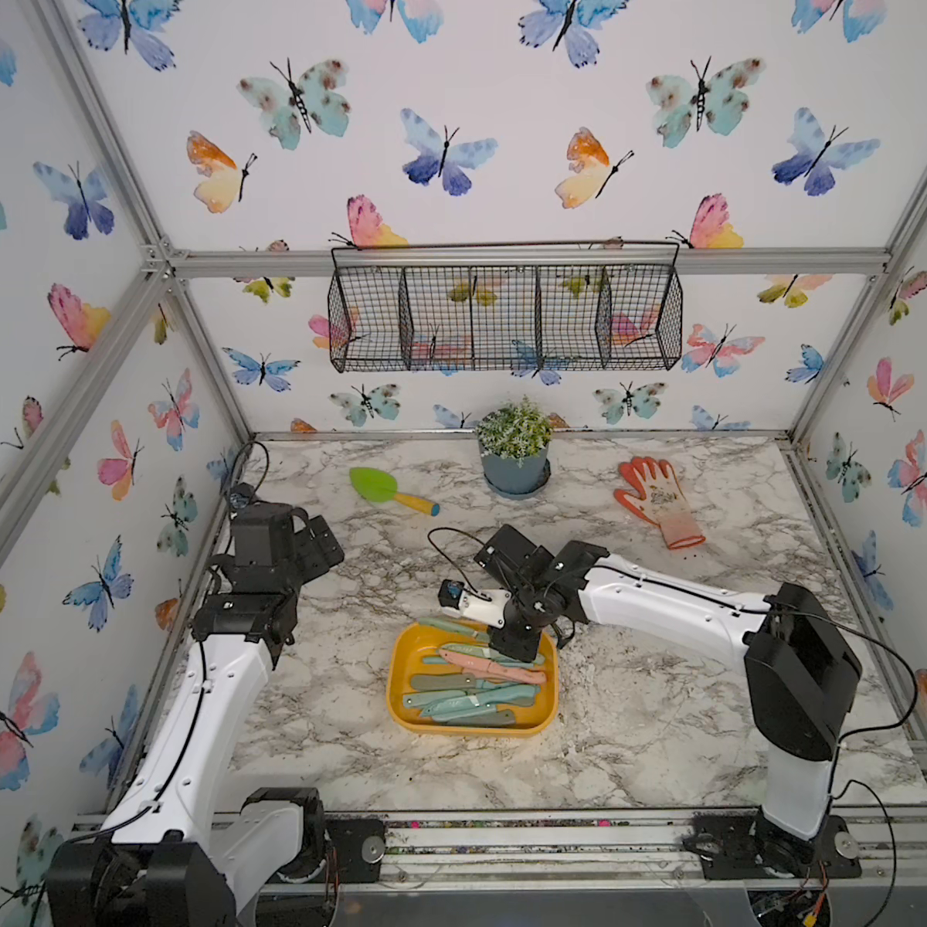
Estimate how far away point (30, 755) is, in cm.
70.6
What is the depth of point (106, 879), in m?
0.41
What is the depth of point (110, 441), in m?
0.87
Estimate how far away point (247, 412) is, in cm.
122.7
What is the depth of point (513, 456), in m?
1.02
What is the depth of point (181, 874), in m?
0.38
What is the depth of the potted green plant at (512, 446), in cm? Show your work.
Actual span ≈ 12.2 cm
Endpoints: (478, 446), (547, 446)
Span in pixels = 547 - 478 = 69 px
Focal length ≈ 580 px
Distance = focal length * actual span / span in pixels = 580 * 12.2 / 69 = 102.6 cm
